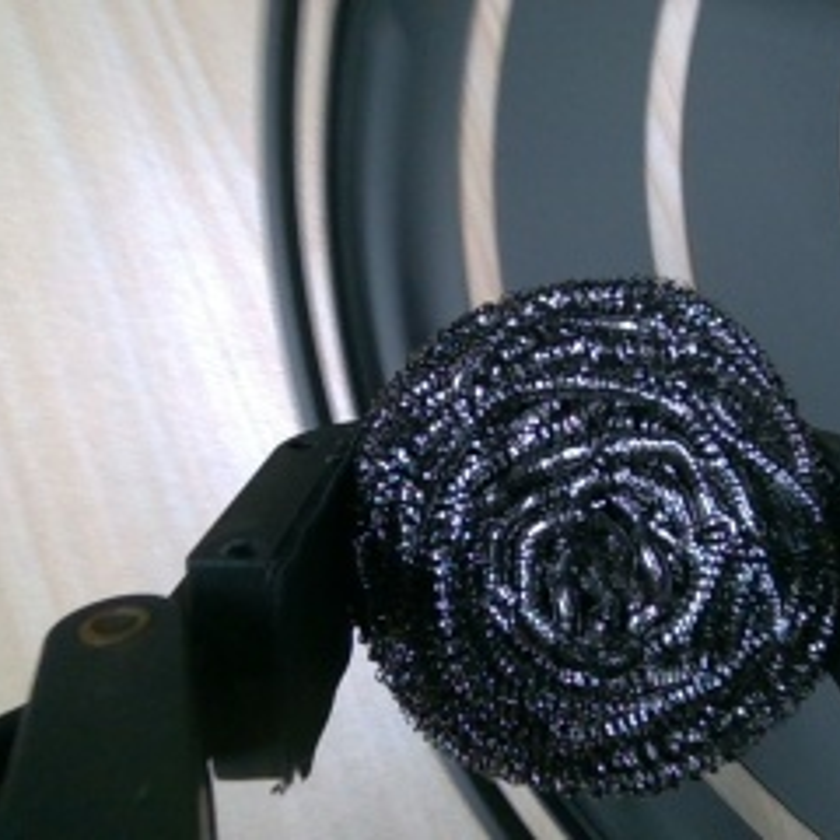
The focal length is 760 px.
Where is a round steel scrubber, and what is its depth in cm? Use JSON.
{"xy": [600, 568], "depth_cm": 6.5}
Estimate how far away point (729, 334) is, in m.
0.071
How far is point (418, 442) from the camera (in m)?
0.071
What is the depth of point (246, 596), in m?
0.063
